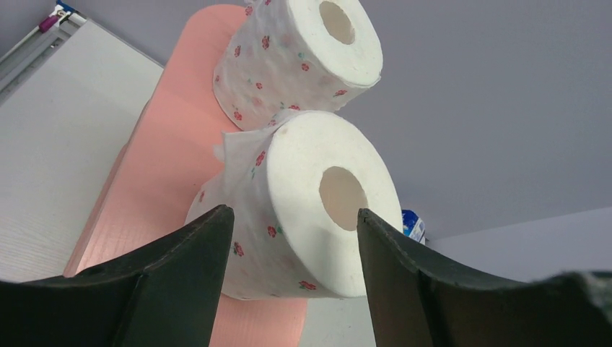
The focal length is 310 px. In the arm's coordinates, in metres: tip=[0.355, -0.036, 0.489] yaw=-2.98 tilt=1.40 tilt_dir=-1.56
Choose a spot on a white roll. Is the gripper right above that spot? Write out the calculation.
White roll: at (300, 61)
Going straight down, the gripper lands at: (293, 213)
Error right in the image ≈ 0.012 m
Error up in the image ≈ 0.116 m
Image right, in the arm's axes = (cos(yaw), sin(yaw)) = (cos(-2.98), sin(-2.98)) = (-0.987, -0.161)
Image up, in the arm's axes = (-sin(yaw), cos(yaw)) = (0.161, -0.987)
Move = error right * image right + error up * image up = 0.012 * (-0.987, -0.161) + 0.116 * (0.161, -0.987) = (0.007, -0.116) m
Target = tip + move = (0.355, -0.036) + (0.007, -0.116) = (0.362, -0.152) m
Length of the move = sqrt(0.007^2 + (-0.116)^2) = 0.116 m
Lined up (within 0.02 m)? 0.116 >= 0.02, so no
